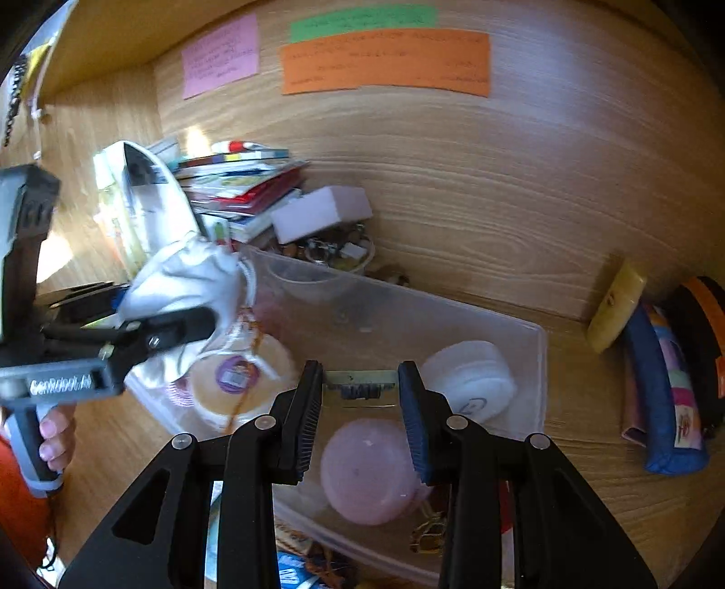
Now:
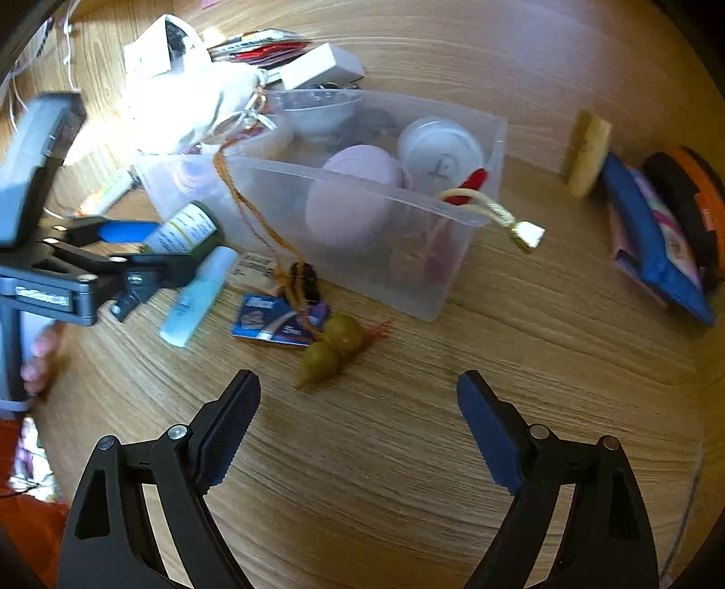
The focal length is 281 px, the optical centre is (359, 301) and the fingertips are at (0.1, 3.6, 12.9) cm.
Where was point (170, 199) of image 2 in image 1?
[159, 405]
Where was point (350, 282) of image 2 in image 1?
[372, 560]
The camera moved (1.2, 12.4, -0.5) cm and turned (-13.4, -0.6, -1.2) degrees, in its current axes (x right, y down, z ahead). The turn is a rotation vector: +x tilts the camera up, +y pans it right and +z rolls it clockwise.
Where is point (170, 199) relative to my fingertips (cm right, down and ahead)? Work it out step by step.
In image 1: (159, 405)
Lens distortion: too large to triangulate
Estimated depth ≈ 17.9 cm
Right of the camera ≈ -15.5 cm
Down from the camera ≈ -8.3 cm
From the fingertips = (right, down, depth) − fingertips = (-15.5, -8.3, 17.9) − (0.1, 3.6, 12.9) = (-15.6, -11.9, 5.0) cm
Between the fingers? no
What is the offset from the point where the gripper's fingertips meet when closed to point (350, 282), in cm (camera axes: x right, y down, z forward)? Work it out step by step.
In image 1: (372, 560)
Lens distortion: too large to triangulate
Estimated depth ≈ 15.3 cm
Right of the camera = (x − centre x) × depth ÷ focal length = (350 − 359) × 15.3 ÷ 281 = -0.5 cm
Down from the camera = (y − centre y) × depth ÷ focal length = (282 − 301) × 15.3 ÷ 281 = -1.0 cm
From the fingertips = (right, down, depth) − fingertips = (-0.5, -1.0, 15.3) − (0.1, 3.6, 12.9) = (-0.6, -4.6, 2.4) cm
Between the fingers? no
